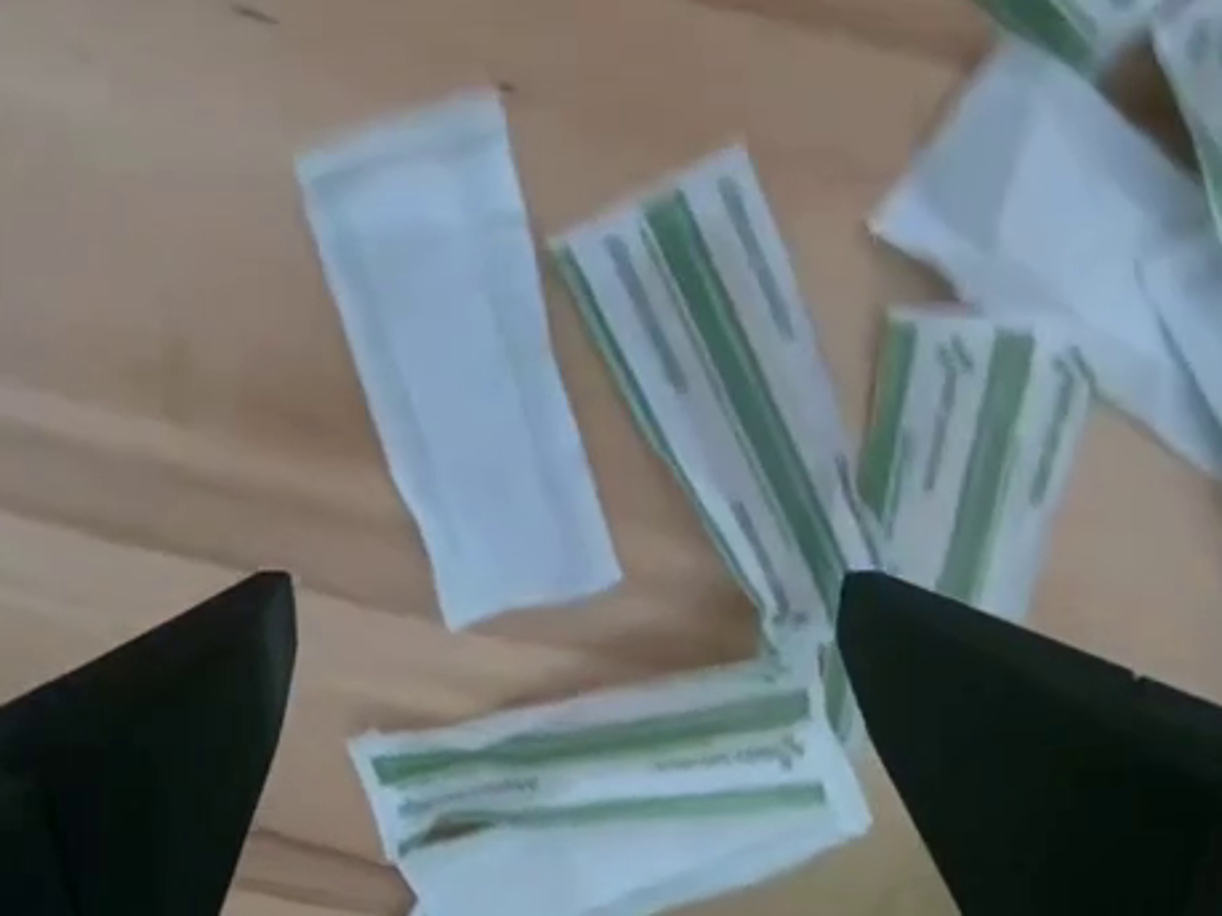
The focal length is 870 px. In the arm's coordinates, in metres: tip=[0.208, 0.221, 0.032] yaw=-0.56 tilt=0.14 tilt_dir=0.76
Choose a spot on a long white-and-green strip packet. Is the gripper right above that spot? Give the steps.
Long white-and-green strip packet: pixel (672, 267)
Going straight down, the gripper lands at: (549, 519)
Error right in the image ≈ 0.020 m
Error up in the image ≈ 0.043 m
Image right, in the arm's axes = (cos(yaw), sin(yaw)) = (cos(-0.56), sin(-0.56)) = (0.847, -0.531)
Image up, in the arm's axes = (-sin(yaw), cos(yaw)) = (0.531, 0.847)
Move = error right · image right + error up · image up = 0.020 · (0.847, -0.531) + 0.043 · (0.531, 0.847) = (0.040, 0.026) m
Target = tip + move = (0.208, 0.221) + (0.040, 0.026) = (0.248, 0.247) m
Length of the move = √(0.040² + 0.026²) = 0.048 m
Lined up (within 0.02 m)? 0.048 ≥ 0.02, so no
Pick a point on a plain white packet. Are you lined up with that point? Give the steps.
Plain white packet: pixel (413, 193)
Going straight down, the gripper lands at: (549, 519)
Error right in the image ≈ -0.021 m
Error up in the image ≈ 0.055 m
Image right, in the arm's axes = (cos(yaw), sin(yaw)) = (cos(-0.56), sin(-0.56)) = (0.847, -0.531)
Image up, in the arm's axes = (-sin(yaw), cos(yaw)) = (0.531, 0.847)
Move = error right · image right + error up · image up = -0.021 · (0.847, -0.531) + 0.055 · (0.531, 0.847) = (0.011, 0.058) m
Target = tip + move = (0.208, 0.221) + (0.011, 0.058) = (0.219, 0.279) m
Length of the move = √(0.011² + 0.058²) = 0.059 m
Lined up (within 0.02 m)? 0.059 ≥ 0.02, so no
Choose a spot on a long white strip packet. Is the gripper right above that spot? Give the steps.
Long white strip packet: pixel (981, 406)
Going straight down, the gripper lands at: (549, 519)
Error right in the image ≈ 0.074 m
Error up in the image ≈ 0.020 m
Image right, in the arm's axes = (cos(yaw), sin(yaw)) = (cos(-0.56), sin(-0.56)) = (0.847, -0.531)
Image up, in the arm's axes = (-sin(yaw), cos(yaw)) = (0.531, 0.847)
Move = error right · image right + error up · image up = 0.074 · (0.847, -0.531) + 0.020 · (0.531, 0.847) = (0.073, -0.022) m
Target = tip + move = (0.208, 0.221) + (0.073, -0.022) = (0.281, 0.199) m
Length of the move = √(0.073² + (-0.022)²) = 0.076 m
Lined up (within 0.02 m)? 0.076 ≥ 0.02, so no
